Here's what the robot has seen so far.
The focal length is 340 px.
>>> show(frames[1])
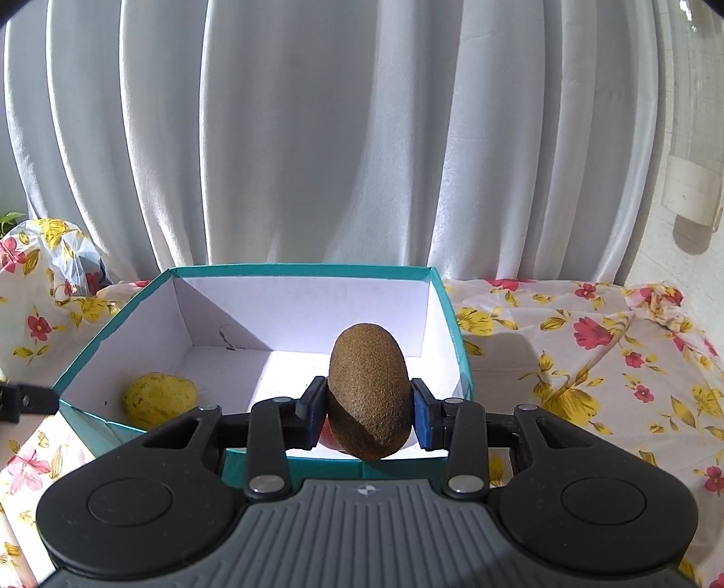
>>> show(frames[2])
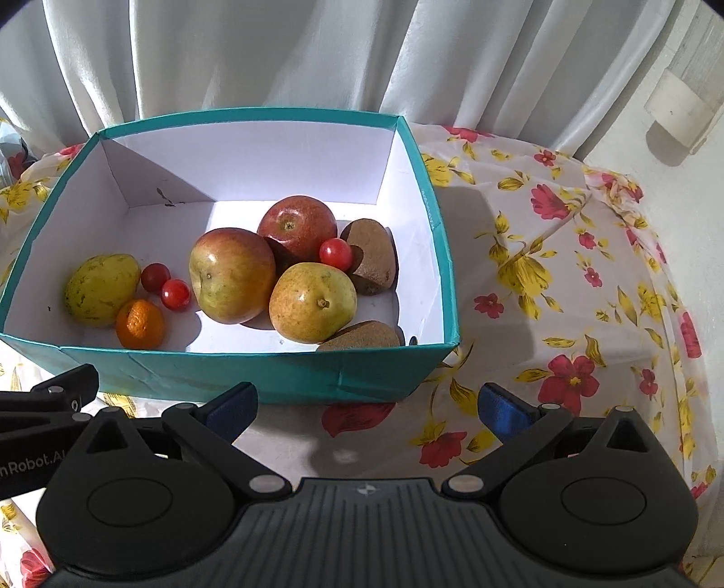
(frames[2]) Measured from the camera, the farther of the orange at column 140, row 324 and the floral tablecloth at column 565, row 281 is the floral tablecloth.
